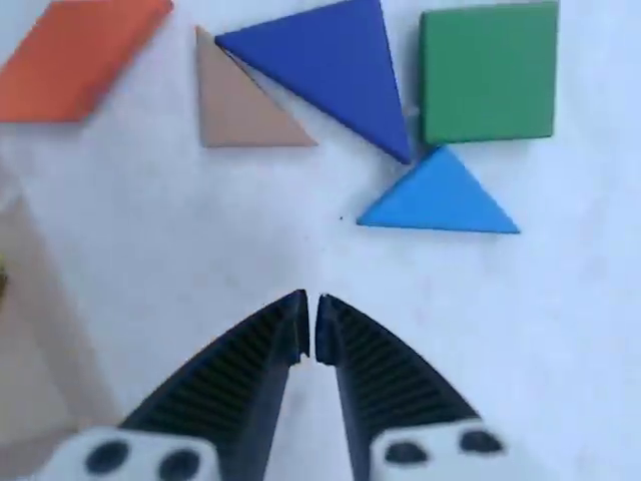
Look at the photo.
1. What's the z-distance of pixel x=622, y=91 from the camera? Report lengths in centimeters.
About 12.9 cm from the camera.
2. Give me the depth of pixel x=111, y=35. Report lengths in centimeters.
12.9 cm.
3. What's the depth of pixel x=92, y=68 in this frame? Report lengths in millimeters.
132 mm, roughly.
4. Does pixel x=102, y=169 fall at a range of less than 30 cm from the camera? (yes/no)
Yes
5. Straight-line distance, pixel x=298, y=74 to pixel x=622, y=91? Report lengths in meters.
That's roughly 0.093 m.
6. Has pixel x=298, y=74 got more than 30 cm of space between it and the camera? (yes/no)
No
